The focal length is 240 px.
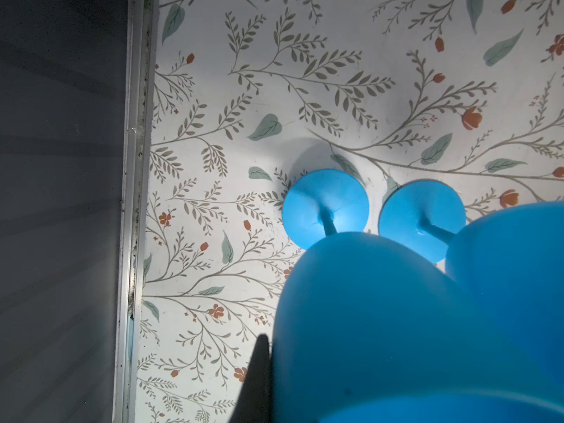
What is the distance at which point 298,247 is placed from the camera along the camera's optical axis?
9.25 inches

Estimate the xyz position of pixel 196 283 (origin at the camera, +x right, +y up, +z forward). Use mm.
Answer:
(-91, -72, 247)

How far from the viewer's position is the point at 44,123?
18.1 cm

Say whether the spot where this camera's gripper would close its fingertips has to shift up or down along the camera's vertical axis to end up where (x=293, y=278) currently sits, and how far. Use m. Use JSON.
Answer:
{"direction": "up", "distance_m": 0.026}

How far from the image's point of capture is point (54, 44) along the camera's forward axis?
0.585 feet

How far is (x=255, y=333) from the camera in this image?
0.25 metres

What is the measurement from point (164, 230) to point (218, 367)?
157mm

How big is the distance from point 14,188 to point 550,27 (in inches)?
16.67

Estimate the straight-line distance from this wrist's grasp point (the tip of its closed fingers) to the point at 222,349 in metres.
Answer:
0.20

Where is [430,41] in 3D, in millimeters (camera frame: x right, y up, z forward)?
(120, 129, 199)

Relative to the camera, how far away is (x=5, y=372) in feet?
0.59

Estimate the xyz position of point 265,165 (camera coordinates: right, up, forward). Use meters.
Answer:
(-0.016, 0.040, 0.222)

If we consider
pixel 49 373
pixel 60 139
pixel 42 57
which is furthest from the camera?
pixel 49 373

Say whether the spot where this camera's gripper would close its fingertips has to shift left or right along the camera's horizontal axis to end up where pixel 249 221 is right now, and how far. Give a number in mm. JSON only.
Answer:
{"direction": "left", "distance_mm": 27}

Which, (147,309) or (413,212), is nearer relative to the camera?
(413,212)

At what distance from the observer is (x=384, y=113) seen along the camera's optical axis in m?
0.21

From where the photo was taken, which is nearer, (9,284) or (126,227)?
(9,284)

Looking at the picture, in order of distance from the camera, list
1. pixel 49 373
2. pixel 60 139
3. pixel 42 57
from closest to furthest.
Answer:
pixel 42 57 < pixel 60 139 < pixel 49 373

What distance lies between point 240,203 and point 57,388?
0.27 meters

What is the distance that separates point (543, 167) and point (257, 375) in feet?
0.92

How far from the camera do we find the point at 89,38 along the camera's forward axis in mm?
206

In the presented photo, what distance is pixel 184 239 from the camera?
0.24 meters

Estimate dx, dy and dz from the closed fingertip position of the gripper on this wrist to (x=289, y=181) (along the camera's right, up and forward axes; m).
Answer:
(0.012, 0.077, 0.130)

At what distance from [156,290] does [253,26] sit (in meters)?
0.26

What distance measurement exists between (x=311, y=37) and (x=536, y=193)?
0.755 feet

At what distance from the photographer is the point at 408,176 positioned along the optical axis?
0.22 m
